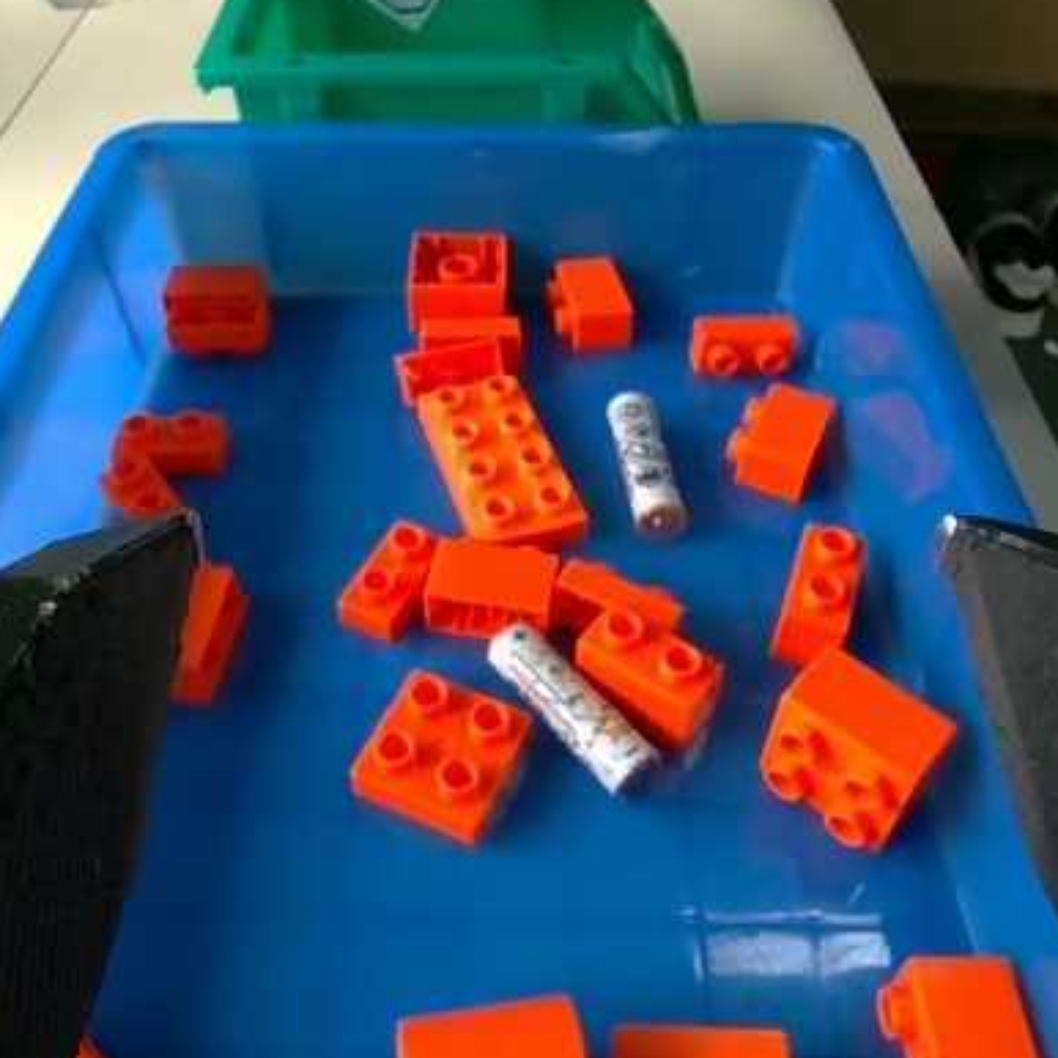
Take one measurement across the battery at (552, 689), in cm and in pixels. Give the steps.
Actual span: about 4.5 cm
Edge pixels: (497, 634), (642, 779)
Apparent span = sqrt((642 - 497)^2 + (779 - 634)^2) = 205 px
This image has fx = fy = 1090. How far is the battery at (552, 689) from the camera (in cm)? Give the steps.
Distance = focal length * actual span / apparent span = 1090 * 4.5 / 205 = 23.9 cm
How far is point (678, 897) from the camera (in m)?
0.215
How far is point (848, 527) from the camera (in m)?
0.281
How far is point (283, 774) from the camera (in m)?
0.233
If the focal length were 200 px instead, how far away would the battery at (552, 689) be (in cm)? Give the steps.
Distance = focal length * actual span / apparent span = 200 * 4.5 / 205 = 4.4 cm
